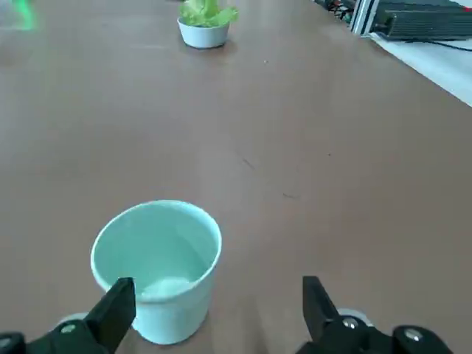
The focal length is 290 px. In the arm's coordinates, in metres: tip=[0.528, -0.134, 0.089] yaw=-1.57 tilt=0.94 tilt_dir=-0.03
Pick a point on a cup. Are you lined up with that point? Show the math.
Cup: at (163, 243)
Where the gripper would land if lowered straight down: (222, 335)
Offset right in the image ≈ -0.046 m
Offset up in the image ≈ 0.048 m
Image right, in the arm's axes = (cos(yaw), sin(yaw)) = (cos(-1.57), sin(-1.57)) = (0.001, -1.000)
Image up, in the arm's axes = (-sin(yaw), cos(yaw)) = (1.000, 0.001)
Move = offset right · image right + offset up · image up = -0.046 · (0.001, -1.000) + 0.048 · (1.000, 0.001) = (0.048, 0.046) m
Target = tip + move = (0.528, -0.134) + (0.048, 0.046) = (0.576, -0.088) m
Length of the move = √(0.048² + 0.046²) = 0.066 m
Lined up (within 0.02 m)? 0.066 ≥ 0.02, so no
